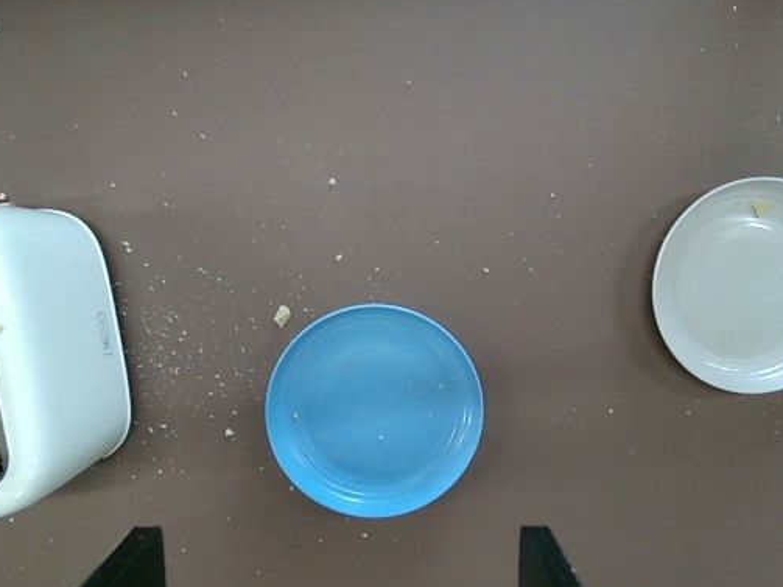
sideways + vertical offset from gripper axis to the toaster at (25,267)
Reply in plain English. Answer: Correction is 23.8 centimetres left and 7.1 centimetres up.
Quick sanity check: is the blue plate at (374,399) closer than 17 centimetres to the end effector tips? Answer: no
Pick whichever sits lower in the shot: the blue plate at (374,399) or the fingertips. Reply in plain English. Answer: In the shot, the fingertips appear lower than the blue plate at (374,399).
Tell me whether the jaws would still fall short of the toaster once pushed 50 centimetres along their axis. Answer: no
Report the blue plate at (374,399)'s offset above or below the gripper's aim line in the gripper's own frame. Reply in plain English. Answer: It's 5.4 centimetres down in the gripper's frame.
